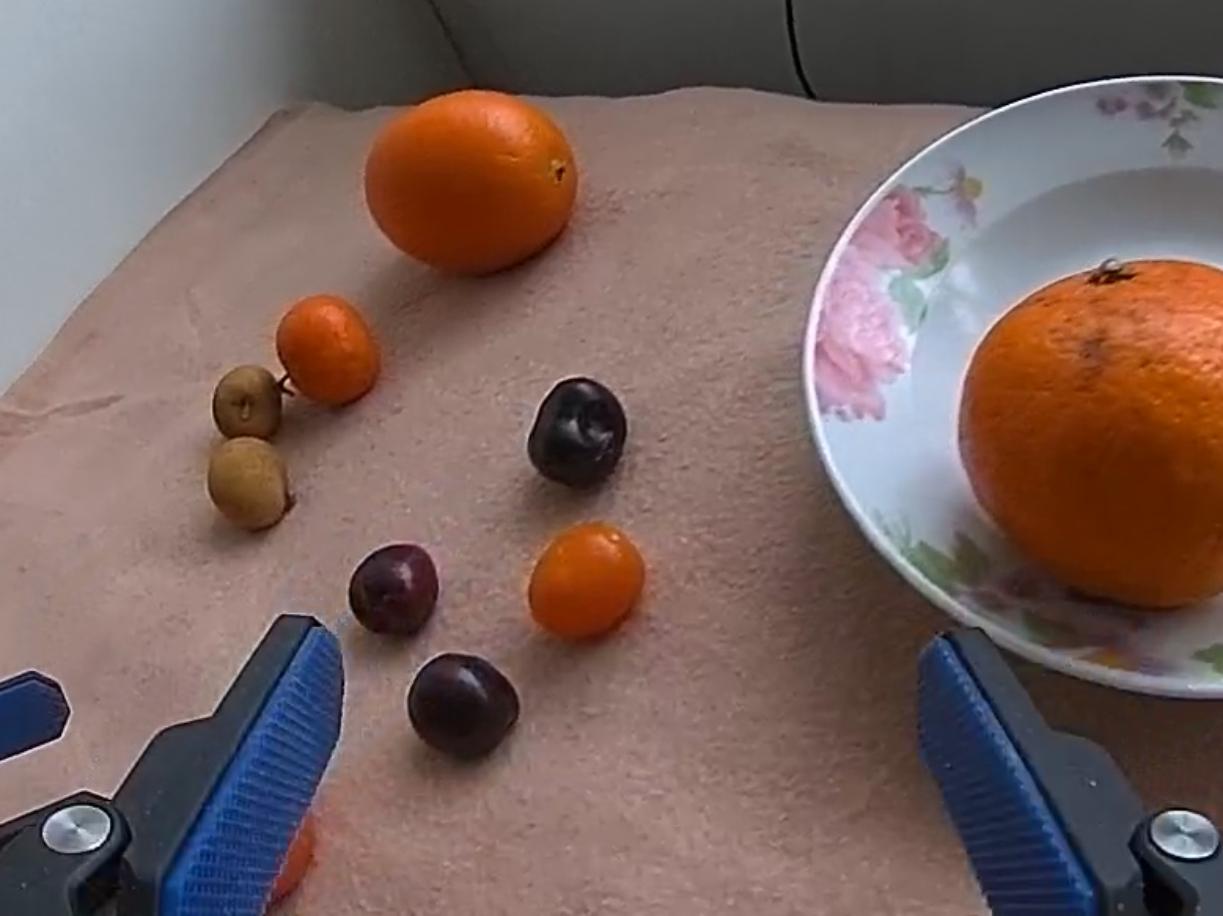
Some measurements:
From the viewpoint of this photo, the dark plum at (461, 701) is twenty centimetres away.
